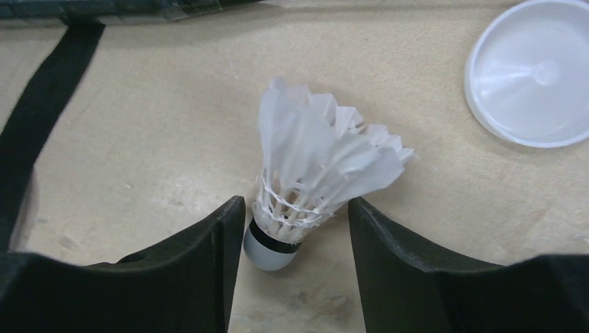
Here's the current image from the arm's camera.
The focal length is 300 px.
[request] Which way should I slide the crop box to centre the round white lid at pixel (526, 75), left or right?
[reply] right
[request] To get the round white lid out of the picture by the shortest sideways route, do I slide it left or right?
[reply] right
[request] Counting pixel rows from the top of the image, which of the white feather shuttlecock or the round white lid has the lower row index?
[reply] the round white lid
